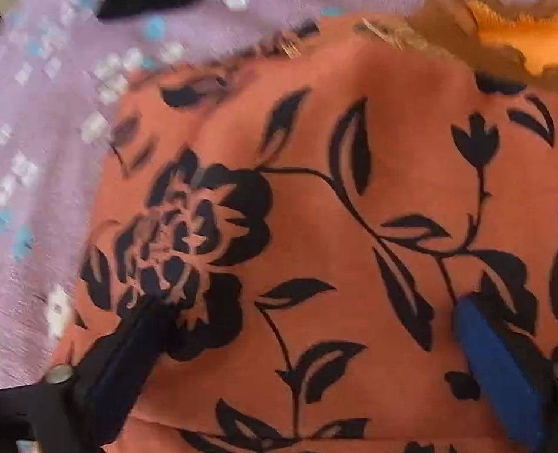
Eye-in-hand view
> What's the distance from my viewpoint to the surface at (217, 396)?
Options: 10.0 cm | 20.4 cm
10.0 cm
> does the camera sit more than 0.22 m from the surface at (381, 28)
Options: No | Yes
No
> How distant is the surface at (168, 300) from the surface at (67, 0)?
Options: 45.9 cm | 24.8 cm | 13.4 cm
45.9 cm
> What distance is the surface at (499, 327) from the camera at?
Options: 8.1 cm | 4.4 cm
8.1 cm
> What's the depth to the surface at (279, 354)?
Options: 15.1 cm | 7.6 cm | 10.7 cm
10.7 cm
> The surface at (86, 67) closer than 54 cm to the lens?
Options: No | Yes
Yes
